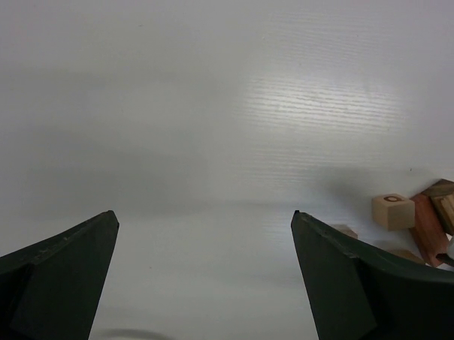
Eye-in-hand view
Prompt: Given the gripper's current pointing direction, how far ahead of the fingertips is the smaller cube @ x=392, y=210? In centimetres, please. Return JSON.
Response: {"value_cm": 8.9}

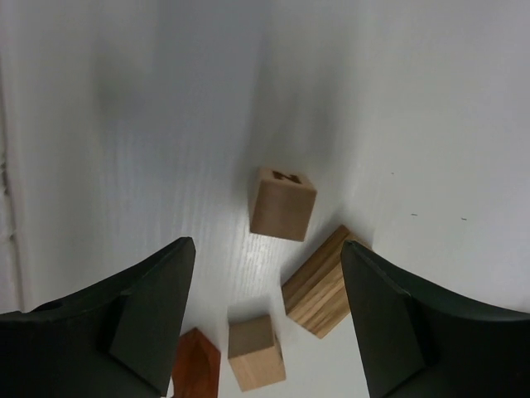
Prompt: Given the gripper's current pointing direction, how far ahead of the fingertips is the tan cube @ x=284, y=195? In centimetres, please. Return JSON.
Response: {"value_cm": 2.9}

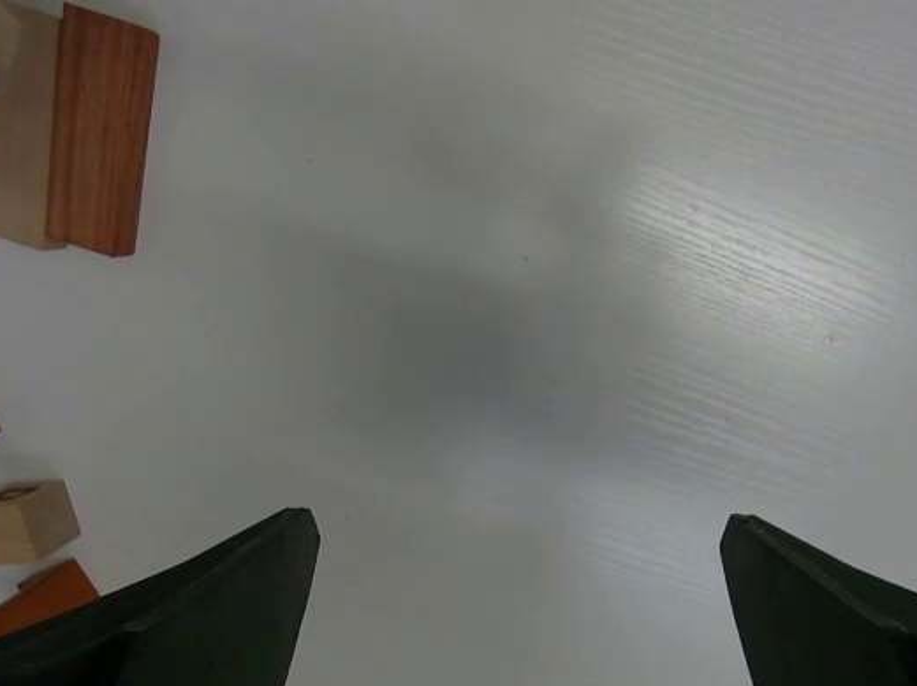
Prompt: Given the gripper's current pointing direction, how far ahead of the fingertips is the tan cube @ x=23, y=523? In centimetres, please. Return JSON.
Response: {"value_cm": 9.3}

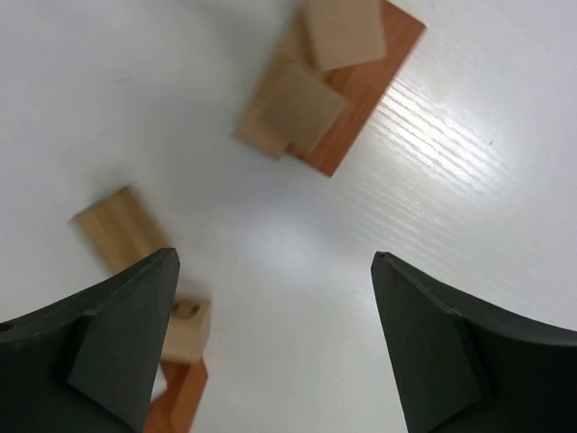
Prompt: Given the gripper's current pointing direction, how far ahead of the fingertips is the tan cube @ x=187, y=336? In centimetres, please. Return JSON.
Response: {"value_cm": 1.1}

